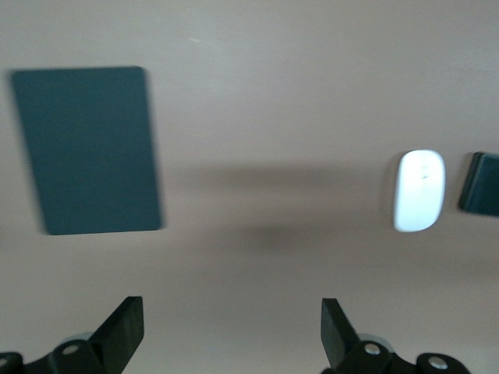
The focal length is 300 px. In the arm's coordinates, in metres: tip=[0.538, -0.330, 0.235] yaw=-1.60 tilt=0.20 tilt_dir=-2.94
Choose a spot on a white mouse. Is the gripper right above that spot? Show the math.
White mouse: at (419, 190)
Going straight down, the gripper lands at: (235, 186)
Offset right in the image ≈ 0.241 m
Offset up in the image ≈ -0.008 m
Image right, in the arm's axes = (cos(yaw), sin(yaw)) = (cos(-1.60), sin(-1.60)) = (-0.029, -1.000)
Image up, in the arm's axes = (-sin(yaw), cos(yaw)) = (1.000, -0.029)
Move = offset right × image right + offset up × image up = 0.241 × (-0.029, -1.000) + (-0.008) × (1.000, -0.029) = (-0.015, -0.241) m
New position = tip + move = (0.538, -0.330) + (-0.015, -0.241) = (0.523, -0.571) m
Length of the move = √((-0.015)² + (-0.241)²) = 0.241 m
Lined up (within 0.02 m)? 0.241 ≥ 0.02, so no
